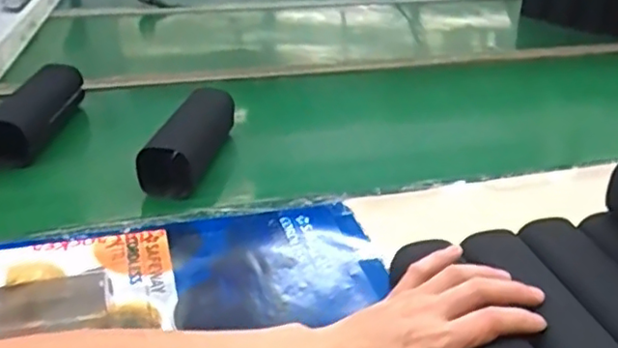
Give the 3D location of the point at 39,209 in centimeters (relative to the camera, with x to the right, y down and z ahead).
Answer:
(-32.9, 4.3, 78.7)

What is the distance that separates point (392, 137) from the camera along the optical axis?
934mm

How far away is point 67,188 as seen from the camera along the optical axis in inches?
32.16

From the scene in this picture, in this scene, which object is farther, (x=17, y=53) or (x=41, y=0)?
(x=41, y=0)

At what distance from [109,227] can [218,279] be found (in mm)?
139

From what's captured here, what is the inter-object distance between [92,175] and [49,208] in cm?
7.3

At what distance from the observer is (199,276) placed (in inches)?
26.05

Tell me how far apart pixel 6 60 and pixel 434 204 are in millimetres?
917

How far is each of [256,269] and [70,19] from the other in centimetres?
117.4

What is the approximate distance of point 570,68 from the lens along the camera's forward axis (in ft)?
4.243

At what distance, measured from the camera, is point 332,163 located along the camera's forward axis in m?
0.895

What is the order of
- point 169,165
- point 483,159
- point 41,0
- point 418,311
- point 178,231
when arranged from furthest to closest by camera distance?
point 41,0, point 483,159, point 169,165, point 178,231, point 418,311

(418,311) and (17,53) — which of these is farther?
(17,53)

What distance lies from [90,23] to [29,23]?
0.284m

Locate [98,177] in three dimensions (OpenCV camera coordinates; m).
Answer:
(-0.274, 0.004, 0.837)

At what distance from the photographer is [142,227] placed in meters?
0.691

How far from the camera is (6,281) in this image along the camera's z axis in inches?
23.87

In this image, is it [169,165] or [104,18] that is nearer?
[169,165]

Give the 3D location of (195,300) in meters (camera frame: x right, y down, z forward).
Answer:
(-0.113, 0.125, 0.641)

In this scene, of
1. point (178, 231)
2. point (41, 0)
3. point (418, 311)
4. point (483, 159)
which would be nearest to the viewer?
point (418, 311)

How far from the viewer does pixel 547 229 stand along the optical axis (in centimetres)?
62.6

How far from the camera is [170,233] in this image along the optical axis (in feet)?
2.270

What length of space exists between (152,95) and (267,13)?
965 millimetres
